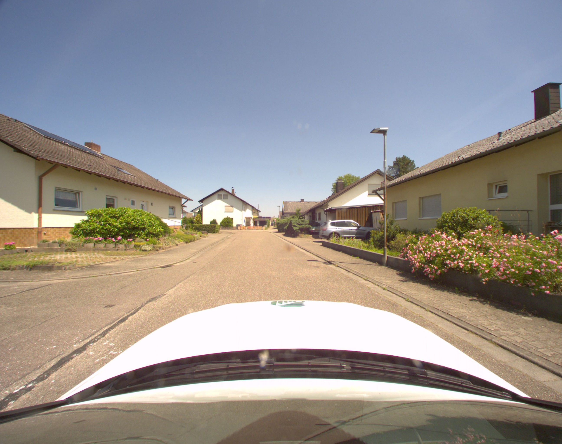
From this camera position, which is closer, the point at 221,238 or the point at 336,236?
the point at 336,236

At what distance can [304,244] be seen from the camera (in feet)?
49.0

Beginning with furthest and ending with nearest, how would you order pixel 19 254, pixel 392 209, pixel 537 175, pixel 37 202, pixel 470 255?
pixel 392 209, pixel 37 202, pixel 19 254, pixel 537 175, pixel 470 255

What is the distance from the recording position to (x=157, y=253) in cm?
1022

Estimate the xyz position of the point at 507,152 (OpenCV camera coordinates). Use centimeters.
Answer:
(783, -237, 739)

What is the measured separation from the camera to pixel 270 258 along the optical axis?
9.14 meters

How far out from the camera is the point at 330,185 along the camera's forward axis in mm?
79172

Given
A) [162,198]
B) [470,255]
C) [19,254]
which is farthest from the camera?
[162,198]

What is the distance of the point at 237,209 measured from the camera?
48827 mm

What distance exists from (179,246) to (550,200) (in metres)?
16.9

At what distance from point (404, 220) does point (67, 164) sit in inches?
744

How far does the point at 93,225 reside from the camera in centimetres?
1041

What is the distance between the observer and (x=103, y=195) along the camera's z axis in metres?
13.4

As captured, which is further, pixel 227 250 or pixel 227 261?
pixel 227 250

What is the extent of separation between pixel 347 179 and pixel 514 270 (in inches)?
2913

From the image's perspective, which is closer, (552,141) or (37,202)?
(552,141)

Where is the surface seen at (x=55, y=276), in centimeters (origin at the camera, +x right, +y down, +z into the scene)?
(-666, 161, 609)

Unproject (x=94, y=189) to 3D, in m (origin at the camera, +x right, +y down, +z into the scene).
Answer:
(-11.52, -1.89, 12.70)

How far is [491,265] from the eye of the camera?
165 inches

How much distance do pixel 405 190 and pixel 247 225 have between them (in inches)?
1749

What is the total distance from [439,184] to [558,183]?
4.21m

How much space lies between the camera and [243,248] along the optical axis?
42.7ft

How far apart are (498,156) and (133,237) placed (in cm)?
1656
